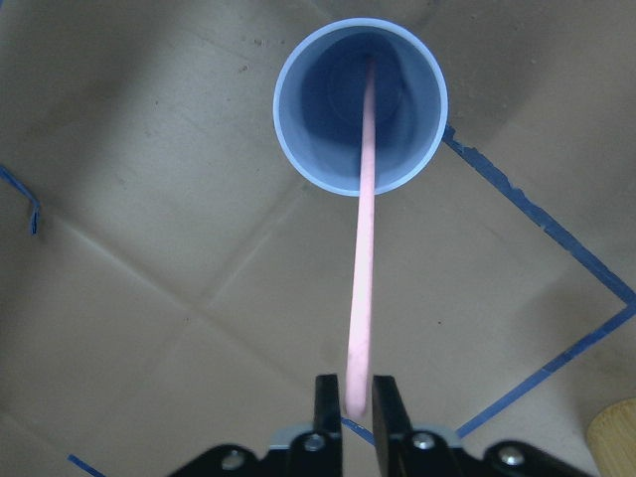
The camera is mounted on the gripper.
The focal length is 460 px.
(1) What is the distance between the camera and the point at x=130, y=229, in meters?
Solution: Estimated at 0.364 m.
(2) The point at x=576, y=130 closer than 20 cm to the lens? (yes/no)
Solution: no
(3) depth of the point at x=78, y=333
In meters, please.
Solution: I'd say 0.410 m.
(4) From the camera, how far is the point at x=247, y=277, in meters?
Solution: Close to 0.368 m.
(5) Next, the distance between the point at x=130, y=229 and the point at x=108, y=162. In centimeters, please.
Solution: 5.4 cm or so.
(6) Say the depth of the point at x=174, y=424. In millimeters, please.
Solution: It's 438 mm away.
